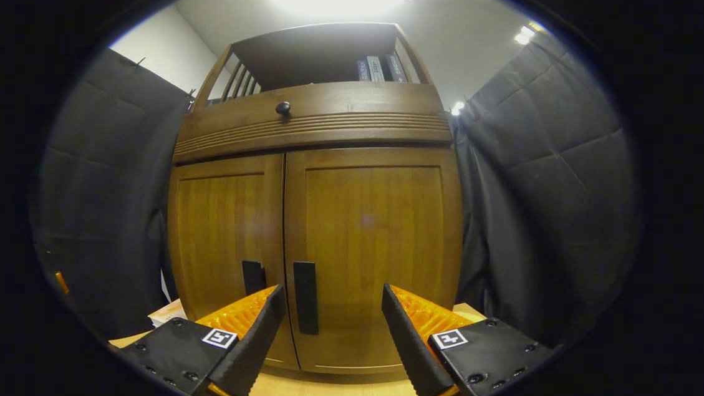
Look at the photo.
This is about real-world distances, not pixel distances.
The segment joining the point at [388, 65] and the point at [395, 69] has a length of 48 millimetres.
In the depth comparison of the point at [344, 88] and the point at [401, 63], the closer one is the point at [344, 88].
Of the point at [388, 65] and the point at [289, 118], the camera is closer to the point at [289, 118].
